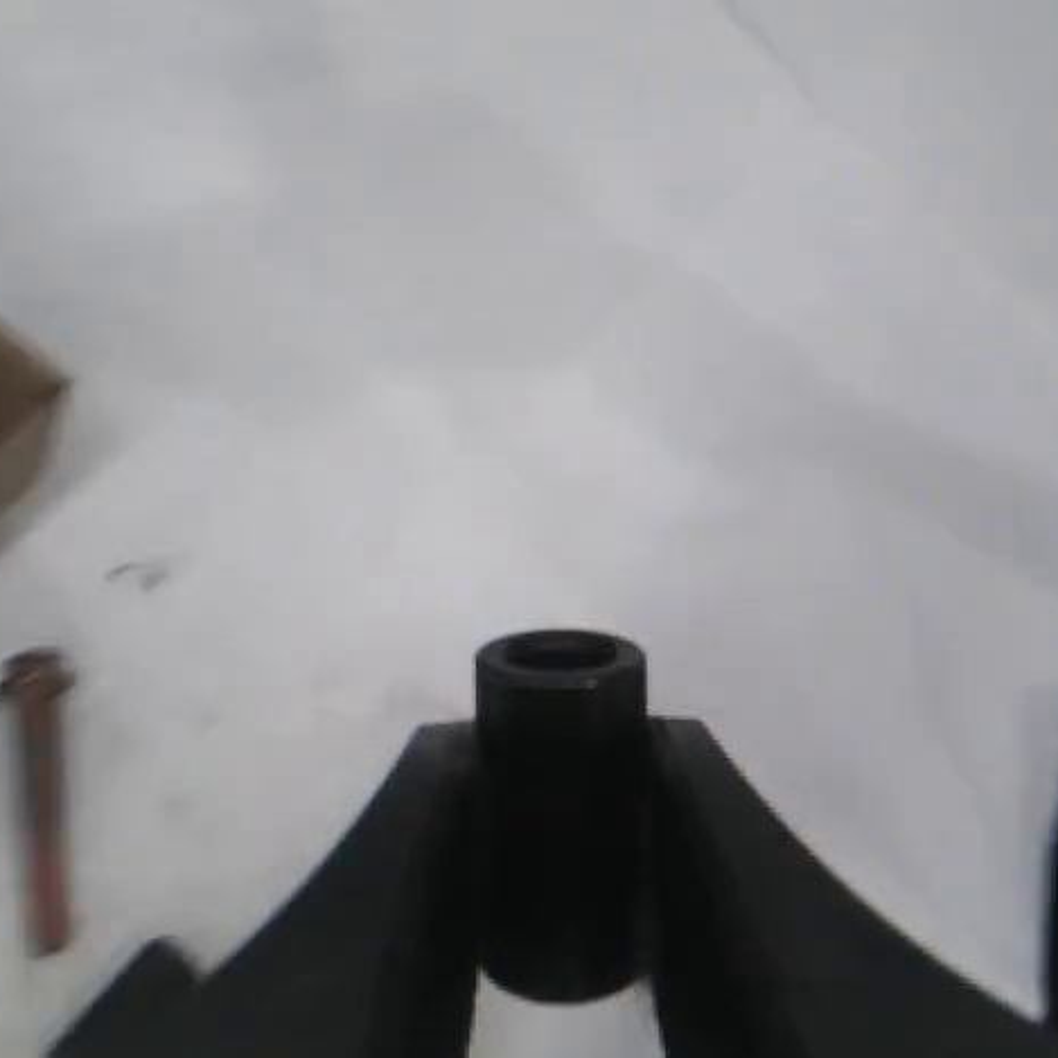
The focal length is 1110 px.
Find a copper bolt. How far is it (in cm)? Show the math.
Location: (34, 677)
Endpoints: (29, 941), (34, 650)
Size in pixels = sqrt((34 - 29)^2 + (941 - 650)^2) = 291 px
Physical size ≈ 8.2 cm
Distance from the camera = focal length * physical size / size in pixels = 1110 * 8.2 / 291 = 31.3 cm
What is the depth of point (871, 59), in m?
0.607
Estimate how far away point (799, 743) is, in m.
0.470
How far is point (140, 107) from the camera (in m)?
0.486
